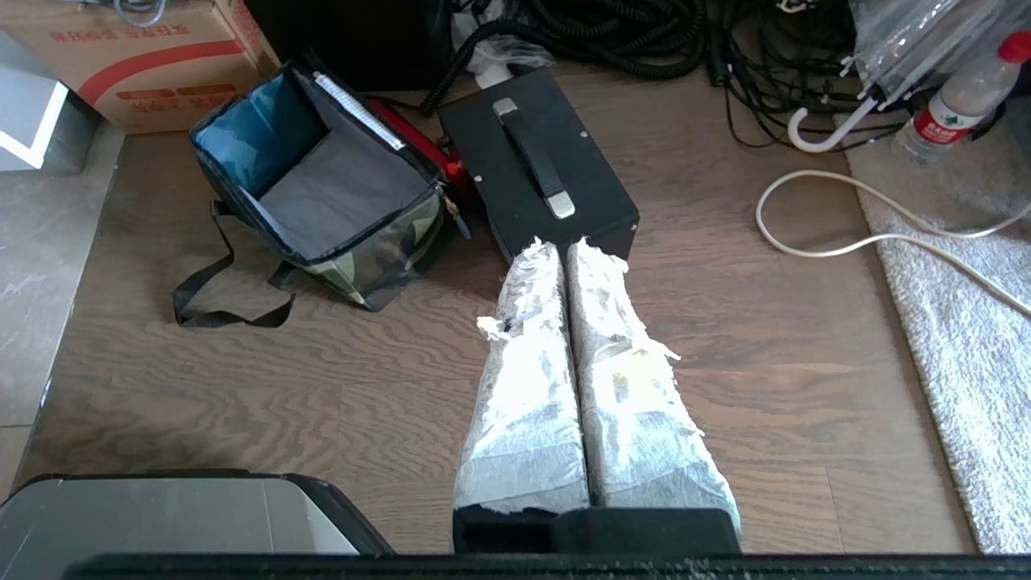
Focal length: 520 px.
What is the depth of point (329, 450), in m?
0.690
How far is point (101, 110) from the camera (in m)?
0.853
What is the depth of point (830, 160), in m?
0.788
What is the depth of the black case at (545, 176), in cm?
65.9
